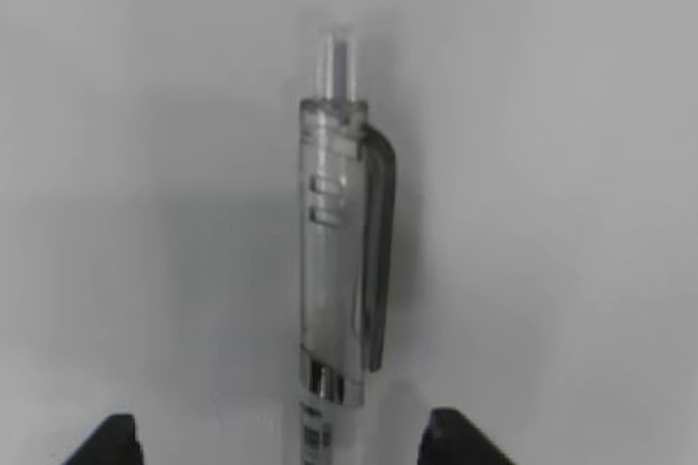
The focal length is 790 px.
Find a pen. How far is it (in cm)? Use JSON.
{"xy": [349, 162], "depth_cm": 13.0}
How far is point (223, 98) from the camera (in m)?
0.14
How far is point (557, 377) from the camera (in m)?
0.15
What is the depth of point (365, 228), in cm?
13.4
